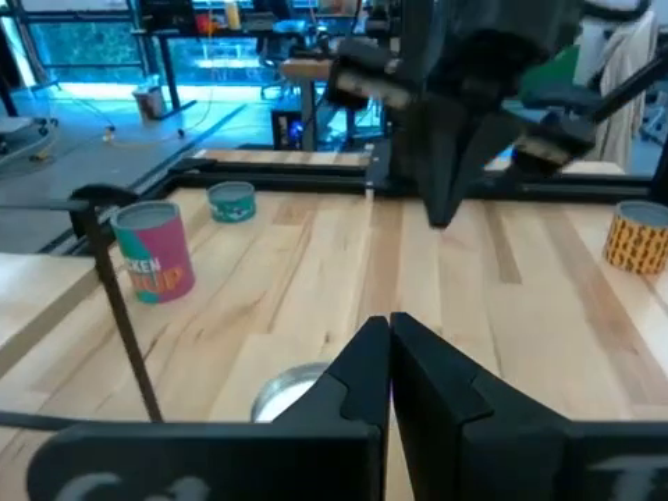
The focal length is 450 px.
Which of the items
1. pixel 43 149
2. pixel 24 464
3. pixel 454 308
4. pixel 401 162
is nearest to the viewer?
pixel 24 464

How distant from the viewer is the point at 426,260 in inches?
20.29

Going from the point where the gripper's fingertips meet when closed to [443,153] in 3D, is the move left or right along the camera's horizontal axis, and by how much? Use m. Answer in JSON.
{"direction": "right", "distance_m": 0.057}

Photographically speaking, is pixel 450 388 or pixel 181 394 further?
pixel 181 394

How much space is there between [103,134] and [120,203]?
372.7 cm

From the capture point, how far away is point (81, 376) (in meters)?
0.371

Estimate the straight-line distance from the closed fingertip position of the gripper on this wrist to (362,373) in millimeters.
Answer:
37

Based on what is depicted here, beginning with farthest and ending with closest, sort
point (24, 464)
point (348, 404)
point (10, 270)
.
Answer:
1. point (24, 464)
2. point (10, 270)
3. point (348, 404)

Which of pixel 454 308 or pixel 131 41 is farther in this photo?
pixel 131 41

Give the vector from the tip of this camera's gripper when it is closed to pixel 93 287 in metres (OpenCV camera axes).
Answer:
(-0.141, 0.000, 0.134)

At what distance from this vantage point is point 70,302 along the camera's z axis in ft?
0.740

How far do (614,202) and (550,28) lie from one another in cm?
48.2

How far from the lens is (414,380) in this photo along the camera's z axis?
7.9 cm

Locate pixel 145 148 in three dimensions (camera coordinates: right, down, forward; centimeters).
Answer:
(-146.3, -79.4, 353.3)

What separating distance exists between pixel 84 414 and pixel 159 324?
10.5 centimetres

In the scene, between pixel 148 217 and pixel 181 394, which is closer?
pixel 181 394

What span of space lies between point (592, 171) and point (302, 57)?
62.35 inches

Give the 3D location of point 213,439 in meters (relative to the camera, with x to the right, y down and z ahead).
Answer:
(-0.009, 0.015, 0.035)

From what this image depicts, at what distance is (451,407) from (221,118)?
4.371m

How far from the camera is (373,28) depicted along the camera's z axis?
191.9 centimetres

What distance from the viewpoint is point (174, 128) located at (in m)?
3.972

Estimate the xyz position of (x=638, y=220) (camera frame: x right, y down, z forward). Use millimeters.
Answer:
(324, -32, 470)

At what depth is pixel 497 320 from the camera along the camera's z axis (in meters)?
0.420

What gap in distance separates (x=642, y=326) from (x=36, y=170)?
3689 millimetres

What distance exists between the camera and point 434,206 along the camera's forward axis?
0.282 m

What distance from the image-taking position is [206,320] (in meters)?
0.431

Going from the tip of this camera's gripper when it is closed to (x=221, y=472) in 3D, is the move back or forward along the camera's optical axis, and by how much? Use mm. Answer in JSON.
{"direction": "back", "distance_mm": 73}
